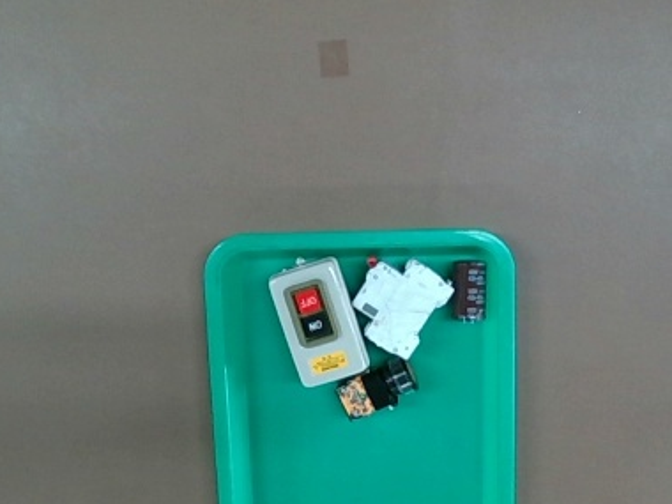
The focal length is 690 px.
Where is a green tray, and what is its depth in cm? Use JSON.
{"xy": [388, 501], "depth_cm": 63.9}
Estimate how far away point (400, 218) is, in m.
0.60
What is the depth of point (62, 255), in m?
0.60
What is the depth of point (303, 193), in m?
0.59
